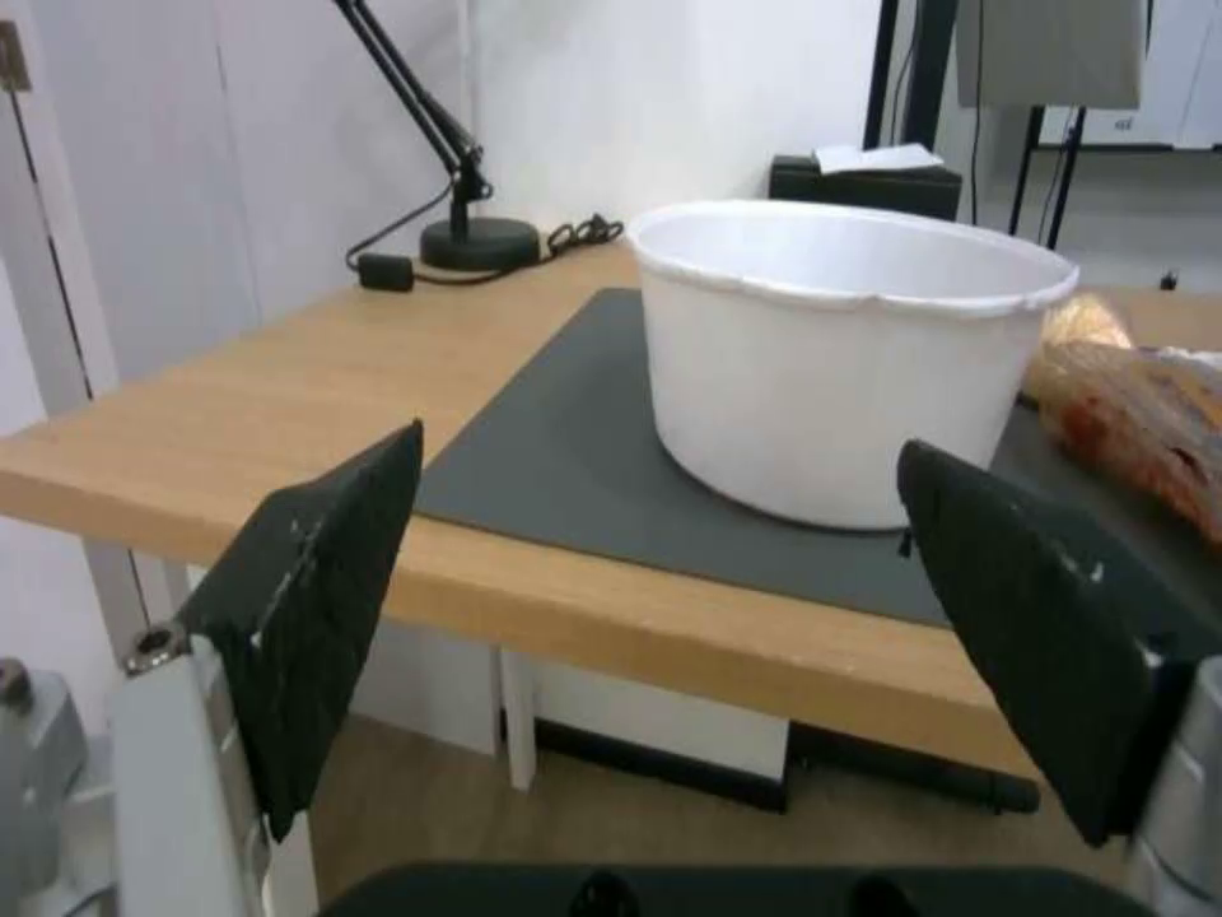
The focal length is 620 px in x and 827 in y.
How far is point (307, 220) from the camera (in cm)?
102.9
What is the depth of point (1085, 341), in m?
0.40
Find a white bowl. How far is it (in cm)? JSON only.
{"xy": [821, 335], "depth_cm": 26.3}
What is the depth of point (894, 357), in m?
0.26
